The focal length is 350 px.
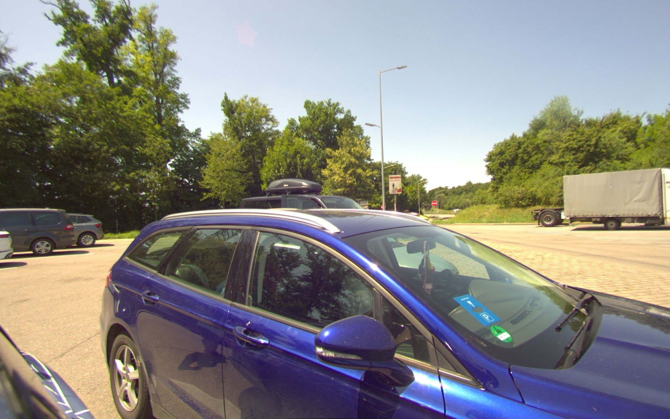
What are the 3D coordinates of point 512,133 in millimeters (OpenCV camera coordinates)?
(25136, -9992, 47919)

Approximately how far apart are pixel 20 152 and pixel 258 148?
101 feet

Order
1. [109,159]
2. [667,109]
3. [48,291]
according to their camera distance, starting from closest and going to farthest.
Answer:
[48,291] < [109,159] < [667,109]

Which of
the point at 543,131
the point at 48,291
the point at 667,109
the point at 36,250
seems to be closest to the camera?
the point at 48,291

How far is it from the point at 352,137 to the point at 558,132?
33286 mm

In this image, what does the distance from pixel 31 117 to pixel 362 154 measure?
24.0 metres

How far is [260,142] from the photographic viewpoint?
50.3 m

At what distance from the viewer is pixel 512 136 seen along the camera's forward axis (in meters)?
47.8

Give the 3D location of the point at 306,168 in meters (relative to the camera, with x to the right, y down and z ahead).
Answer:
(-2.37, -3.91, 34.94)

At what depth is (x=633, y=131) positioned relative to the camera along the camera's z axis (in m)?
39.2

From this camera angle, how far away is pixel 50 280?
26.1ft

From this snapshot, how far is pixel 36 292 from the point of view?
6.77 m

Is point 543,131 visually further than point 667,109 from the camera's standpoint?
Yes

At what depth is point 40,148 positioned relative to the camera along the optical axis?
22353 mm

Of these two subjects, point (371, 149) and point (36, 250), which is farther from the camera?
point (371, 149)

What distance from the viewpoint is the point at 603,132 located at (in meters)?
33.7

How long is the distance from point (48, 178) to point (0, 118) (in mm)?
4432

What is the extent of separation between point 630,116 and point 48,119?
60.3 meters

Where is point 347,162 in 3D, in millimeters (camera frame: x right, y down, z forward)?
(1218, -3060, 23949)

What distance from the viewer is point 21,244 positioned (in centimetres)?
1223

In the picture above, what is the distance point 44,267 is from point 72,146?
16.7 metres

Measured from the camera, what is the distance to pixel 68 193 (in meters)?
25.1
